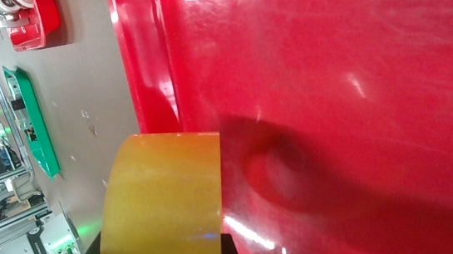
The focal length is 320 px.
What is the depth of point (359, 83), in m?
0.134
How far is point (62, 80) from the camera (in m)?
0.553
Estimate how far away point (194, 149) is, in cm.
15.1
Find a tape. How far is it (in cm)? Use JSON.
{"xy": [161, 207], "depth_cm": 13.1}
